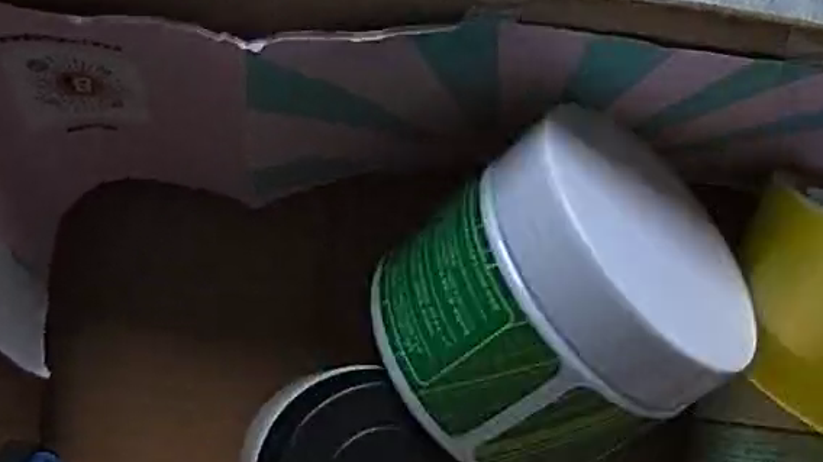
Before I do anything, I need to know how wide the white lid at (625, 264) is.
about 2.6 inches
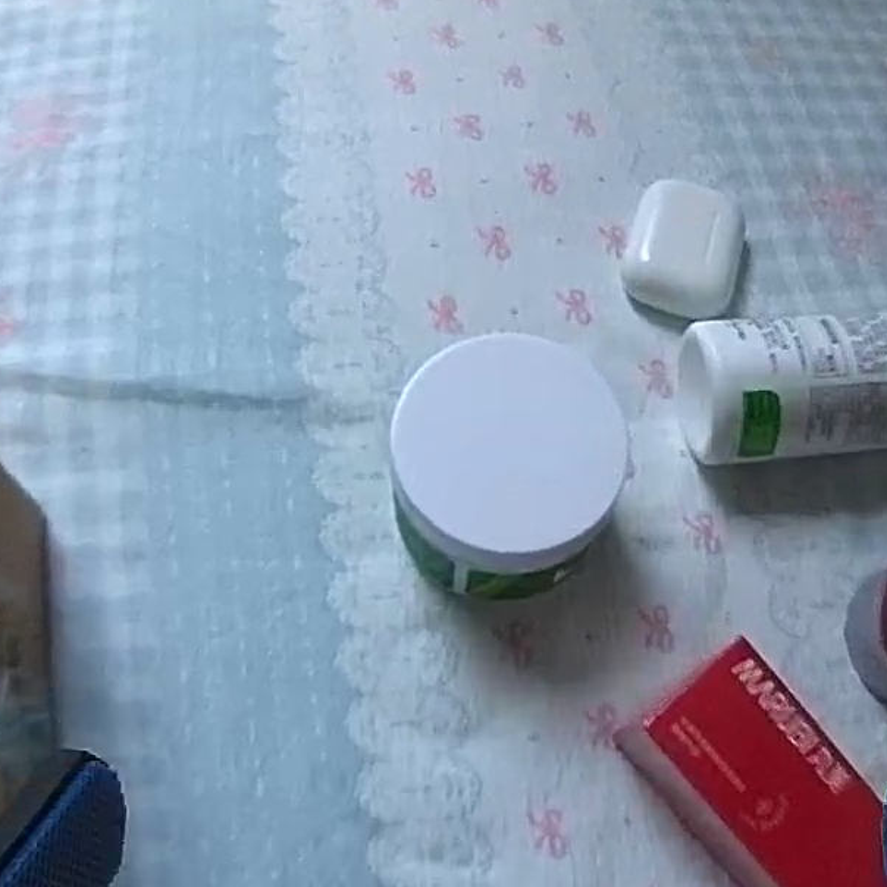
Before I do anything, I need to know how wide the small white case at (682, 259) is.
about 1.7 inches
